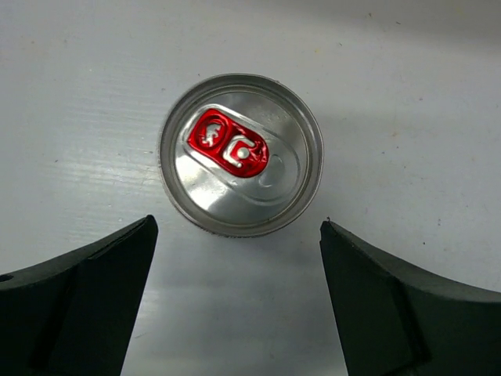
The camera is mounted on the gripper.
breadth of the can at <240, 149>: 2 inches.
